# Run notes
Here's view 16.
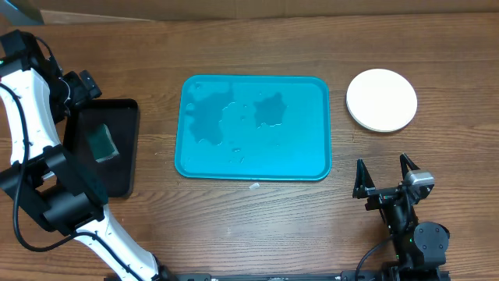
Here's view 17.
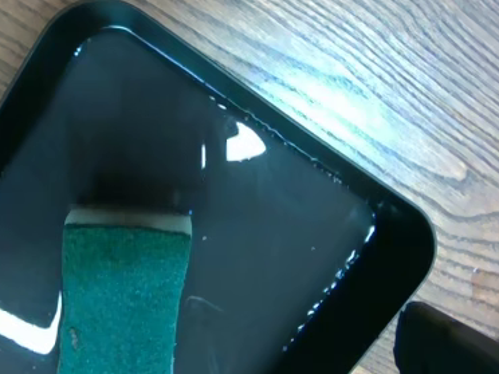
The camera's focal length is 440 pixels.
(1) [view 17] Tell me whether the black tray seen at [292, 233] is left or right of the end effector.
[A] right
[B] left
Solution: [A]
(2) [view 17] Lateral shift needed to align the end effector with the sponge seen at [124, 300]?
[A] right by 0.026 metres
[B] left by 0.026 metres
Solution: [B]
